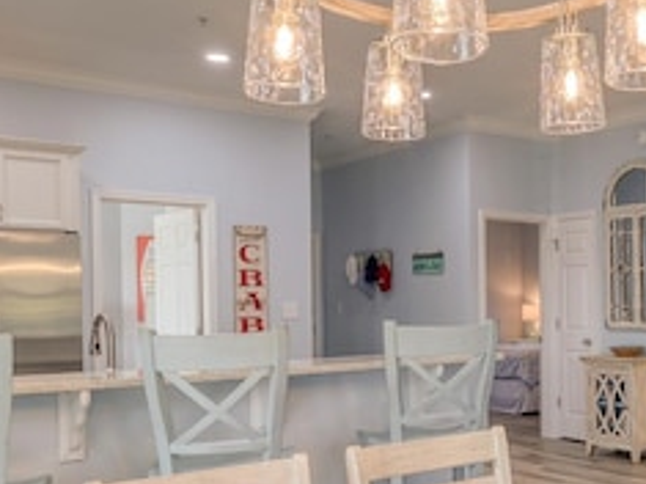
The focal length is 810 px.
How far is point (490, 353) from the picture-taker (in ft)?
10.2

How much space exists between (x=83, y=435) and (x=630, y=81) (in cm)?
212

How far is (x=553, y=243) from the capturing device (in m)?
7.11

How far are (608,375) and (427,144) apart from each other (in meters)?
2.72

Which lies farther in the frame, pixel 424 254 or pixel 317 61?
pixel 424 254

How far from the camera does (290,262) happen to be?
6364 mm

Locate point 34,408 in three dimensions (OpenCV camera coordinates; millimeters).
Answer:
(-910, 553, 2834)

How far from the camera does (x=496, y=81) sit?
5652 millimetres

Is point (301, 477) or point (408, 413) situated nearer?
point (301, 477)

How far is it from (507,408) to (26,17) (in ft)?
18.4

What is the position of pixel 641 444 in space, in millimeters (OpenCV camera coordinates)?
(2434, 1542, 5763)

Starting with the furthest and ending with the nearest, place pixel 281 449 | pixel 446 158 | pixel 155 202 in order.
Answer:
pixel 446 158
pixel 155 202
pixel 281 449

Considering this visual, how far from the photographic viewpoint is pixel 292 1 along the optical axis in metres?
1.66

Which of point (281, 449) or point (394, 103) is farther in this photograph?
point (281, 449)

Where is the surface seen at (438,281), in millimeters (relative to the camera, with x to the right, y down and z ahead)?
(1060, 363, 7191)

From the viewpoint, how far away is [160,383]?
8.65ft

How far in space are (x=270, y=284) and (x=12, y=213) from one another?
1837 millimetres

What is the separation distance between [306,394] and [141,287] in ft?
12.0

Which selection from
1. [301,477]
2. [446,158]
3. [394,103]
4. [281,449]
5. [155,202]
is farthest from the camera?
[446,158]

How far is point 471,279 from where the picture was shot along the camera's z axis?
6848 millimetres

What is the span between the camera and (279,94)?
70.2 inches

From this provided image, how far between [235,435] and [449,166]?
180 inches

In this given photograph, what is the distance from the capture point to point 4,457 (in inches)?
87.2
